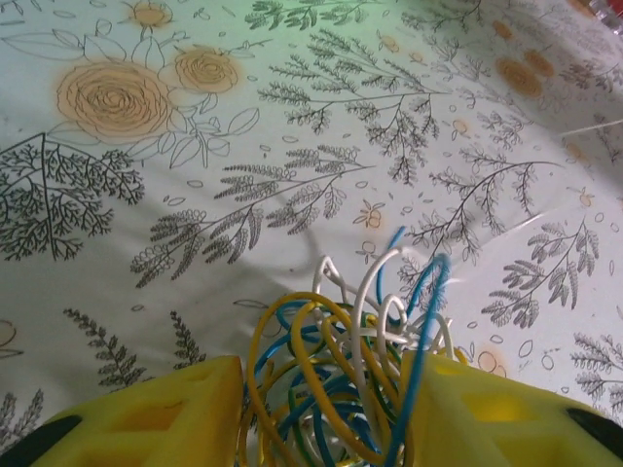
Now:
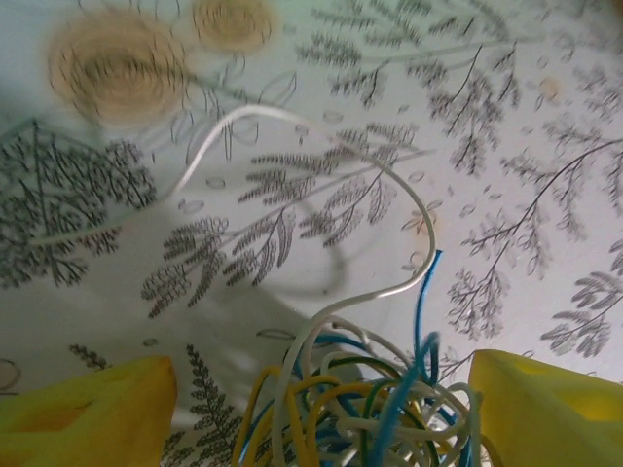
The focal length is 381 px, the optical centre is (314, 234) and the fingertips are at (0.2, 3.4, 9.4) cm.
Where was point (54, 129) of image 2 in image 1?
[59, 141]
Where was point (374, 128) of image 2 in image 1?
[324, 149]
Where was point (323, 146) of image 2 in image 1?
[283, 160]
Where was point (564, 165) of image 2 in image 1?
[480, 180]
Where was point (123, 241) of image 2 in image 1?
[115, 226]
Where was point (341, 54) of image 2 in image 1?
[293, 97]
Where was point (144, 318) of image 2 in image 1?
[132, 288]
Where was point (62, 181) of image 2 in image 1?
[64, 178]
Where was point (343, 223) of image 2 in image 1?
[303, 217]
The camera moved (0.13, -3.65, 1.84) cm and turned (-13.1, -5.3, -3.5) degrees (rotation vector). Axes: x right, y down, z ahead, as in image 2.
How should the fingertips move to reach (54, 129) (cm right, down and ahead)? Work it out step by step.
Match in image 1: (59, 141)
Lens distortion: small
Without the rotation = (59, 141) rotated by (13.1, 5.3, 3.5) degrees = (96, 34)
Disparity in y = 34 - 129 = -95 px
Pixels from centre = 34 - 234 = -200 px
Depth = (focal length · move down - pixels from centre · move ahead) / disparity = (381 · (-3.65) - (-200) · 1.84) / (-95) = (-1390.65 - (-368)) / (-95) = -1022.65 / (-95) = 10.8 cm
Right of the camera = (x - centre x) · depth / focal length = (54 - 314) · 10.8 / 381 = -7.4 cm
Down from the camera = (y - centre y) · depth / focal length = (129 - 234) · 10.8 / 381 = -3.0 cm
Offset = (right, down, depth) - fingertips = (-7.4, -3.0, 10.8) - (0.2, 3.4, 9.4) = (-7.6, -6.4, 1.4) cm
Between the fingers? no
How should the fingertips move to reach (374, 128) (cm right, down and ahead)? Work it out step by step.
Match in image 1: (324, 149)
Lens distortion: small
Without the rotation = (324, 149) rotated by (13.1, 5.3, 3.5) degrees = (370, 52)
Disparity in y = 52 - 128 = -76 px
Pixels from centre = 52 - 234 = -182 px
Depth = (focal length · move down - pixels from centre · move ahead) / disparity = (381 · (-3.65) - (-182) · 1.84) / (-76) = (-1390.65 - (-334.88)) / (-76) = -1055.77 / (-76) = 13.9 cm
Right of the camera = (x - centre x) · depth / focal length = (374 - 314) · 13.9 / 381 = 2.2 cm
Down from the camera = (y - centre y) · depth / focal length = (128 - 234) · 13.9 / 381 = -3.9 cm
Offset = (right, down, depth) - fingertips = (2.2, -3.9, 13.9) - (0.2, 3.4, 9.4) = (2.0, -7.3, 4.5) cm
Between the fingers? no
